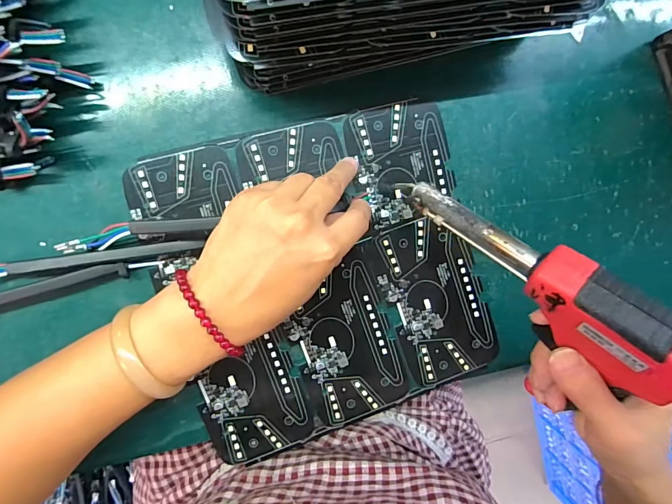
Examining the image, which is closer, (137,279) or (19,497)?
(19,497)

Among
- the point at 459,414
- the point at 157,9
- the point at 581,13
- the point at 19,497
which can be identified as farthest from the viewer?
the point at 459,414

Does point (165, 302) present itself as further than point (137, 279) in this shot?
No

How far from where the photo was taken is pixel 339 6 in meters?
0.204

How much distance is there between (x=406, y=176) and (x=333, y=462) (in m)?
0.231

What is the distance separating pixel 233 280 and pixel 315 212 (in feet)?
0.197

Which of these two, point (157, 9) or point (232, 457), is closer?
point (157, 9)

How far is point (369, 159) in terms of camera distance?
0.293 metres

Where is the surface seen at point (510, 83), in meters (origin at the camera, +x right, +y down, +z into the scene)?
(0.134, -0.130, 0.301)

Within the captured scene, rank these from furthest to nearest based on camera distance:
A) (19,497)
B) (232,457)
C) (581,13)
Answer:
1. (232,457)
2. (581,13)
3. (19,497)

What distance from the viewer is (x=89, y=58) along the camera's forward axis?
0.263 metres

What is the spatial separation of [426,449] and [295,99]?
362mm

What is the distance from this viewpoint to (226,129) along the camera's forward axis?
278 mm

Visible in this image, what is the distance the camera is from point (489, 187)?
0.307m

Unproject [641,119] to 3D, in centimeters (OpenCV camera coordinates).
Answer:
(24.8, -10.7, 31.7)

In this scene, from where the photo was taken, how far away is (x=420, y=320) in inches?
12.12

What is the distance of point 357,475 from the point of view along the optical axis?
29.6 centimetres

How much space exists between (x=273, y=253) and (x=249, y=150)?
0.105 meters

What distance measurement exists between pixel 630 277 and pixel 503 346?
4.88 inches

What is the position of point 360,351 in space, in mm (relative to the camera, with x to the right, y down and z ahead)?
(19, 78, 303)

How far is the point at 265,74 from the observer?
0.845ft

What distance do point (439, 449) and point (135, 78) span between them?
44.0cm

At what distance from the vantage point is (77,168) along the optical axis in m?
0.269
